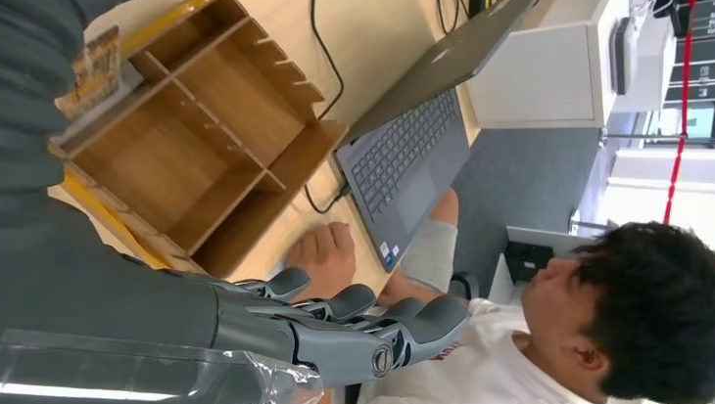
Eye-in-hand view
If I'm looking through this camera, how far away is the divided wooden organiser tray at column 194, row 152 in millimeters? 381 millimeters
Which of the two, pixel column 341, row 253 or pixel column 213, row 180, is further from the camera? pixel column 341, row 253
What's the depth of pixel column 216, row 130 in this frame in millimeters? 373 millimeters
